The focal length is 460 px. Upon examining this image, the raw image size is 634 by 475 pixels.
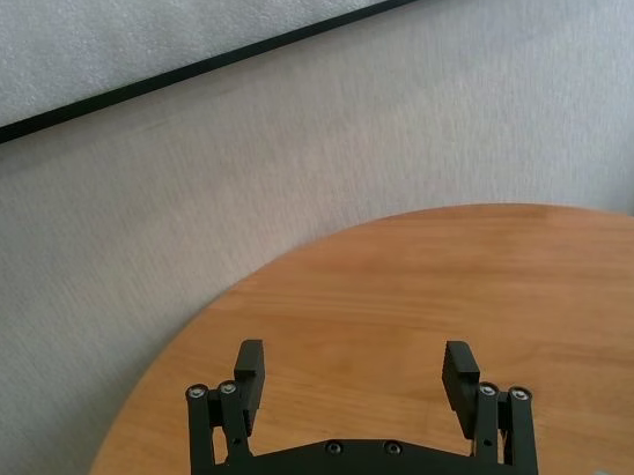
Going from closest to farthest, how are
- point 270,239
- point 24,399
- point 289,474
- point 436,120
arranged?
point 289,474 < point 24,399 < point 270,239 < point 436,120

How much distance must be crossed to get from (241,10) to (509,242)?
1.199 ft

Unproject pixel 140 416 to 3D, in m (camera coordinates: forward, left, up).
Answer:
(0.401, 0.156, -0.159)

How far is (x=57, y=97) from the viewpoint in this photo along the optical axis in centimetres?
36.7

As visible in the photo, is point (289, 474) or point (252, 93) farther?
point (252, 93)

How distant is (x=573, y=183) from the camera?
3.414 ft

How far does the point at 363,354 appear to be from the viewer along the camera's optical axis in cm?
40.0

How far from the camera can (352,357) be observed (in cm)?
40.1

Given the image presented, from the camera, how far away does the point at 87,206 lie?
429 millimetres

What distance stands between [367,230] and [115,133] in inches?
12.25

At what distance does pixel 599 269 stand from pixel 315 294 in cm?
28.0

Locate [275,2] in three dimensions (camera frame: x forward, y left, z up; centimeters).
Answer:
(46.3, 4.2, 24.0)

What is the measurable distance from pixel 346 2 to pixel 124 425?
0.489 metres

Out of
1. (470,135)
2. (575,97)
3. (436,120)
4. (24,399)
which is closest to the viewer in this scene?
(24,399)

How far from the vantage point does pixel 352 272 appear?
51.2 cm

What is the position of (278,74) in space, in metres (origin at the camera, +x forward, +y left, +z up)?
(0.513, 0.043, 0.184)

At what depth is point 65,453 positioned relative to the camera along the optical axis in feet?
1.573

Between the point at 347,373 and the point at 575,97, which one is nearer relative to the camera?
the point at 347,373

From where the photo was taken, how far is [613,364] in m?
0.328

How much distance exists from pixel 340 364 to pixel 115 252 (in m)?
0.250

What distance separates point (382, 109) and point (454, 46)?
16.8cm

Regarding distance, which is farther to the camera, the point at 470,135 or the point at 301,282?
the point at 470,135

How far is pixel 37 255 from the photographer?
0.415 metres
